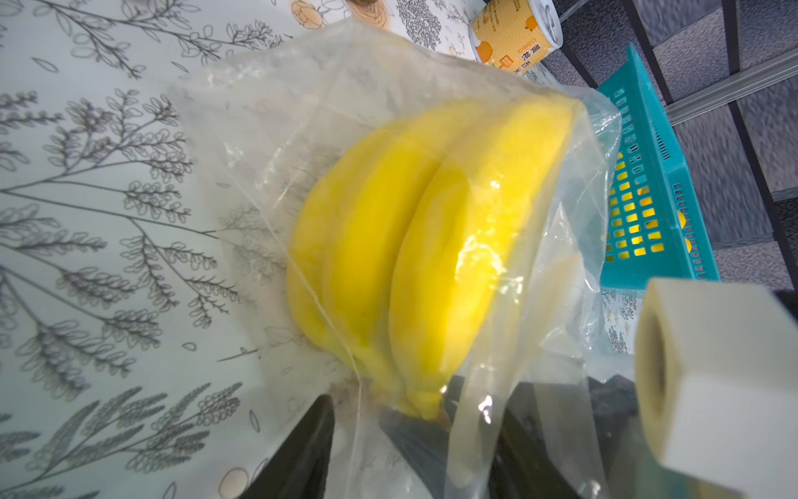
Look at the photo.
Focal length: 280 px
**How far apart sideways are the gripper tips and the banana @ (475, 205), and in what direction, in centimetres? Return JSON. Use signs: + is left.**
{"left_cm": -1.7}

